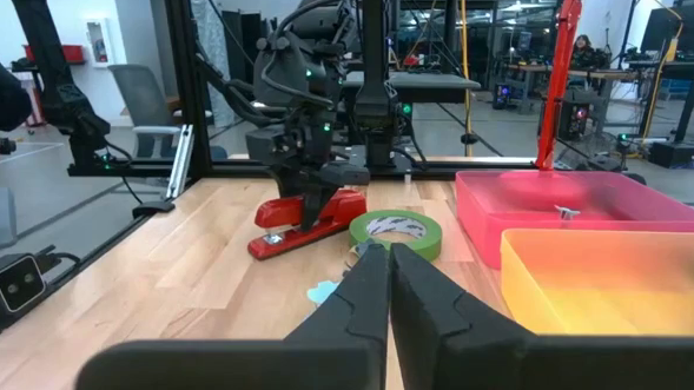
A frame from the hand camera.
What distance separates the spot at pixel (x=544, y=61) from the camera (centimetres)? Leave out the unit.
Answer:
514.6
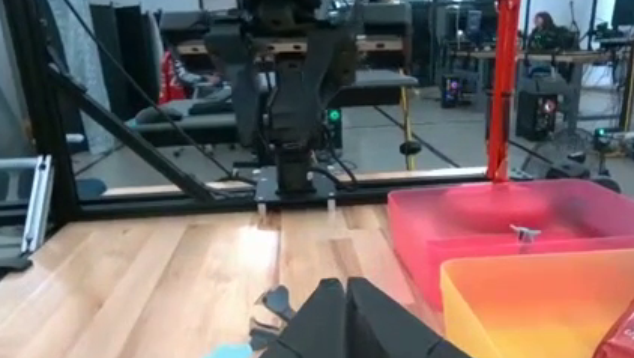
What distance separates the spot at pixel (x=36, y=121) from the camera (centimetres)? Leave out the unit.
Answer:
69.7
